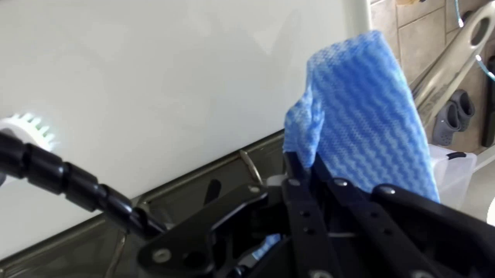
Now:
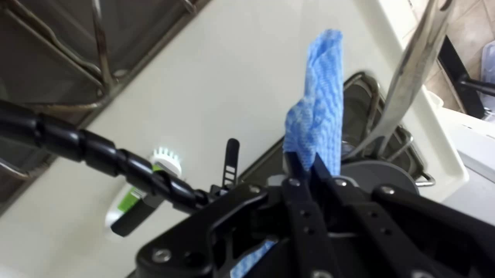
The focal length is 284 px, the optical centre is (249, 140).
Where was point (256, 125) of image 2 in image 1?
[191, 128]
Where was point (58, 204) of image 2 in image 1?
out of view
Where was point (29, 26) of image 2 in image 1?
out of view
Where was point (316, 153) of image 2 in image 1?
moved
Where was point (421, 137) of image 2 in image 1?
hidden
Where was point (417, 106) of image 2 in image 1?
hidden
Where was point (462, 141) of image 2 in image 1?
hidden
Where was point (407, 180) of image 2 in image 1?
hidden
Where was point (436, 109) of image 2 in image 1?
hidden
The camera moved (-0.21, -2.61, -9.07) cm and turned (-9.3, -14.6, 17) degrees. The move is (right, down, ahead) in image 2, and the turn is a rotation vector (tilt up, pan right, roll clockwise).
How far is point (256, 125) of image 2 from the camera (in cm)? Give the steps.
Match in image 1: (191, 128)
Lens distortion: small
With the camera's turn undone = (191, 128) rotated by (9.3, 14.6, -17) degrees = (255, 89)
Disparity in y = 89 - 125 = -36 px
Pixels from centre = 89 - 140 = -51 px
Depth = (focal length × move down - pixels from centre × move ahead) / disparity = (284 × (-2.61) - (-51) × (-9.07)) / (-36) = (-741.24 - 462.57) / (-36) = -1203.81 / (-36) = 33.4 cm
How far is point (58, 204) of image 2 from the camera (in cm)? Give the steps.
Match in image 1: out of view, so can't triangulate
Depth ≈ 32.8 cm
